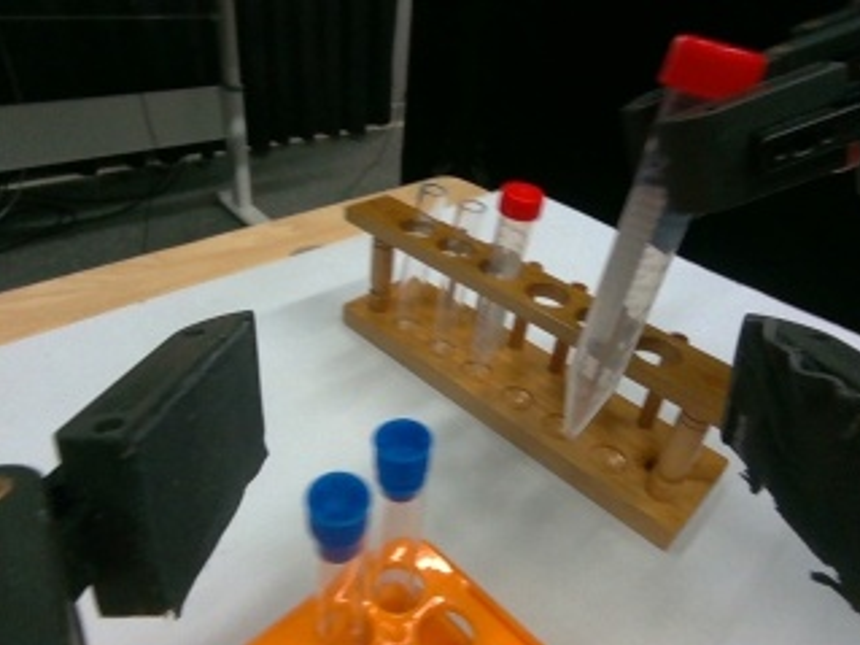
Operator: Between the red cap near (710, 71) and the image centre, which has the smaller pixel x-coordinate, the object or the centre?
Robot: the centre
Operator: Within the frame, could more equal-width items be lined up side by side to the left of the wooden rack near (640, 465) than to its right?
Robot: yes
